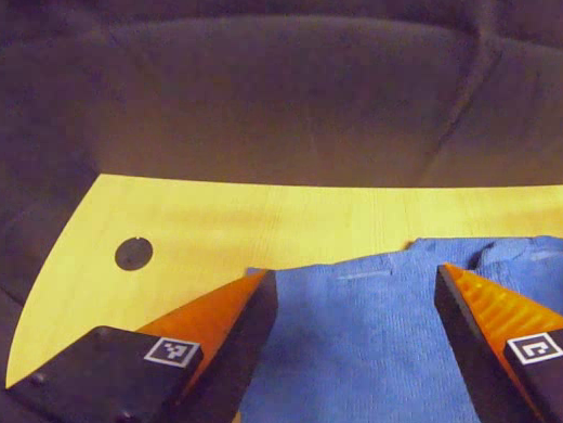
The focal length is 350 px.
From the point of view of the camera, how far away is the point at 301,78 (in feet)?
0.880

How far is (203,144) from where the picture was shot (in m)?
0.368

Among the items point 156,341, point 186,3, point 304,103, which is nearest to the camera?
point 156,341

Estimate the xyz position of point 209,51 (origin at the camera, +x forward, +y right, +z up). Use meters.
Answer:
(0.252, -0.065, 0.144)

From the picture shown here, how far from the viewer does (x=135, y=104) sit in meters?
0.321

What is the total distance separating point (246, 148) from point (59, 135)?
25.9 centimetres

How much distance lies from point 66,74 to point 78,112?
6.0 centimetres

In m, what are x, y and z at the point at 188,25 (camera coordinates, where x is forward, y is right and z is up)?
(0.230, -0.081, 0.158)

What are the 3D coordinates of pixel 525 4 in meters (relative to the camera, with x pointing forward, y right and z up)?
(0.164, 0.177, 0.170)

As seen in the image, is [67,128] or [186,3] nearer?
[186,3]

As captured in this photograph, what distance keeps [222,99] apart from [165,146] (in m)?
0.116

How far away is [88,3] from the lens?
0.206 meters

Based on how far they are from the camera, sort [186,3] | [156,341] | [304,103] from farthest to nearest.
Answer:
[304,103], [186,3], [156,341]

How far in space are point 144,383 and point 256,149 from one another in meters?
0.318

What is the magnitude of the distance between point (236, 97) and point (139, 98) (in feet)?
0.347

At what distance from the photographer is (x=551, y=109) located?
24.7cm

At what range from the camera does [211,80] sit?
0.283m

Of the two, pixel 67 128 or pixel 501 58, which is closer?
pixel 501 58

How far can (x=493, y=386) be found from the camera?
0.078m

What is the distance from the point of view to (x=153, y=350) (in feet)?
0.292

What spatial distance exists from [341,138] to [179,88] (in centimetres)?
16.8

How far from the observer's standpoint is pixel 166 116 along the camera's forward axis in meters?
0.332

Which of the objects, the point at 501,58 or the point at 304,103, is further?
the point at 304,103
